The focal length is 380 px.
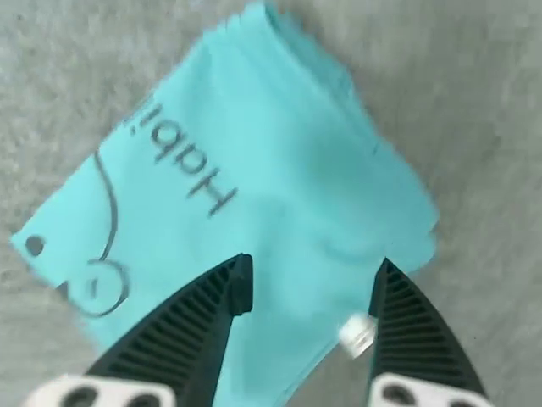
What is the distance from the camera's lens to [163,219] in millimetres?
192

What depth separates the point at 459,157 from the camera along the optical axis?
198 mm

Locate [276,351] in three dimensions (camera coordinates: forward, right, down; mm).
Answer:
(199, -1, 77)

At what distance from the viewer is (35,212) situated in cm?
19.5

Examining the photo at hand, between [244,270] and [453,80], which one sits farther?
[453,80]

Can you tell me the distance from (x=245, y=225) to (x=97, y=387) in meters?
0.123

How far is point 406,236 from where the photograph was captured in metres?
0.191

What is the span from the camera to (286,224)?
19.0 cm

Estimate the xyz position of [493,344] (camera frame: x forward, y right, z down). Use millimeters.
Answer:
(211, 118, 77)

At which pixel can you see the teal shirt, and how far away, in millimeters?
[255,170], 188 millimeters

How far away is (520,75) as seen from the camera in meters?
0.194

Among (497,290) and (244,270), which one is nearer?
(244,270)

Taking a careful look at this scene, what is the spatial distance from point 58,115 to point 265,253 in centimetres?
12.3

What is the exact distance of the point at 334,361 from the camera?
8.26 inches

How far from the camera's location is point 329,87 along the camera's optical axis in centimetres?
18.3

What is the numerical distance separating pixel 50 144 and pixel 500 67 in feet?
0.752

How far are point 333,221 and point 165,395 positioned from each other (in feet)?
0.416
